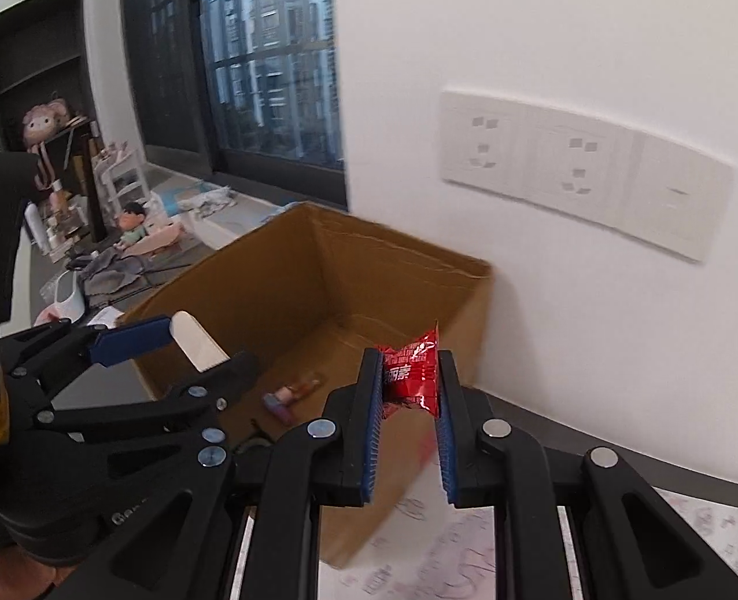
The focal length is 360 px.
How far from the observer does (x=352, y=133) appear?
14.16 inches

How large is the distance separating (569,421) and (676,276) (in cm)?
25.8

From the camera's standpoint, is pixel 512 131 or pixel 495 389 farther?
pixel 495 389

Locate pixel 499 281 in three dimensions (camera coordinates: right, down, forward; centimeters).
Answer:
(13.5, -1.8, 35.2)

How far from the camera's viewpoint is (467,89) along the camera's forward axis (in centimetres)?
25.4

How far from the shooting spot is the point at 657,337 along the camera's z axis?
0.852ft

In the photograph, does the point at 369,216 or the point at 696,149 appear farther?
the point at 369,216

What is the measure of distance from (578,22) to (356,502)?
29.9 cm

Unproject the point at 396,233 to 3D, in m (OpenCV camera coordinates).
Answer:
(0.030, -0.074, 0.388)

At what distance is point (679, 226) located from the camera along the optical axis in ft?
0.638

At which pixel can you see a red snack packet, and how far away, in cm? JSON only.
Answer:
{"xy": [410, 374], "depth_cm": 11.9}

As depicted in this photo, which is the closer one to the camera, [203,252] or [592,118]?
[592,118]

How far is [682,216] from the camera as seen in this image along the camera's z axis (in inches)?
7.45

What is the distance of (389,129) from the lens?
0.329 meters

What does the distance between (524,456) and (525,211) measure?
10.60 inches

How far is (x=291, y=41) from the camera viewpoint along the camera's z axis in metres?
0.696

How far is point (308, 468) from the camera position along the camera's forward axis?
7.1 centimetres

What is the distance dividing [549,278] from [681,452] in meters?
0.325
